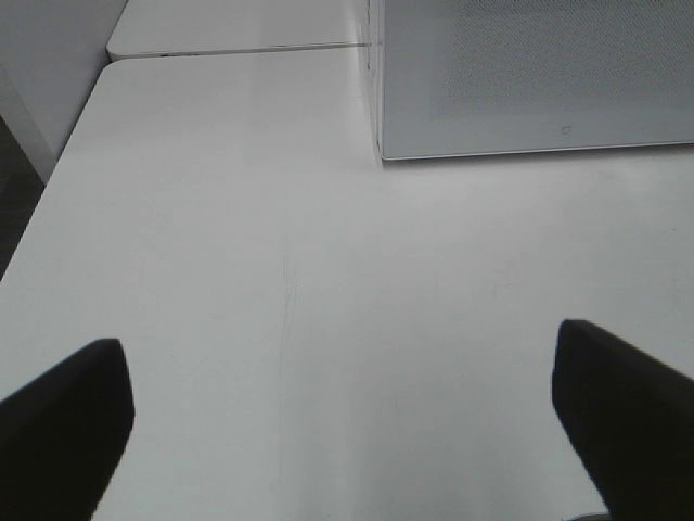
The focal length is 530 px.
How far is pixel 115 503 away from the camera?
34.9 cm

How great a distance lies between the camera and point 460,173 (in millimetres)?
533

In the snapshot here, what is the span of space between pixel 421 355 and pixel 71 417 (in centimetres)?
33.2

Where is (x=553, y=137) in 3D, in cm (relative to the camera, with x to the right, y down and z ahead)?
(20.3, -9.7, 52.3)

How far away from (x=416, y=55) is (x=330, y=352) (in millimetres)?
249

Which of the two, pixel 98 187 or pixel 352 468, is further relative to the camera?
pixel 98 187

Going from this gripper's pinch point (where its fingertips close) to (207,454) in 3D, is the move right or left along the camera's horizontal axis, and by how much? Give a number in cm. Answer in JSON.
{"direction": "left", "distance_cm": 9.3}

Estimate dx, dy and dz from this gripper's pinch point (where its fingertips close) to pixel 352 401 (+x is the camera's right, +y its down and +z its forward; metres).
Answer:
(0.006, 0.086, 0.265)

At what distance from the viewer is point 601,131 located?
0.521m

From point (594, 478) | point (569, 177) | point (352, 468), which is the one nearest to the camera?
point (594, 478)

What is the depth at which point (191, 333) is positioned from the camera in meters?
0.428

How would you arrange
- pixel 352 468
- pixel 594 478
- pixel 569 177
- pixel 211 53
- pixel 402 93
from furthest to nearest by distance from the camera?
pixel 211 53 → pixel 569 177 → pixel 402 93 → pixel 352 468 → pixel 594 478

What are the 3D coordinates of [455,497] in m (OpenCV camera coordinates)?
(0.070, 0.165, 0.341)

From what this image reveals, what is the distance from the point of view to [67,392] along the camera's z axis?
0.096 m

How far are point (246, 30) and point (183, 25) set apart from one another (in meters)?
0.093

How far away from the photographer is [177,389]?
398mm

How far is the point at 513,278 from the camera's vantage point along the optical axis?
0.448 meters

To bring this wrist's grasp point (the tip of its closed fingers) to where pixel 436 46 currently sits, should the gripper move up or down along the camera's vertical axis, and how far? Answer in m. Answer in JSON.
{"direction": "up", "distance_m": 0.188}

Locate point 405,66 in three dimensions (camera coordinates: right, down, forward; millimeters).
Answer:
(50, -142, 448)

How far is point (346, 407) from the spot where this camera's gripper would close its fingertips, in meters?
0.276

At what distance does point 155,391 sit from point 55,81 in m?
0.379

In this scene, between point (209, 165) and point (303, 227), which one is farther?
point (209, 165)

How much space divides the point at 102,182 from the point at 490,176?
392 millimetres

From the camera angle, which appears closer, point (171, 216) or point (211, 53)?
point (171, 216)

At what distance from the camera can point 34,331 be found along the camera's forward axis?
0.436 metres

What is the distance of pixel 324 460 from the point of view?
0.359 m
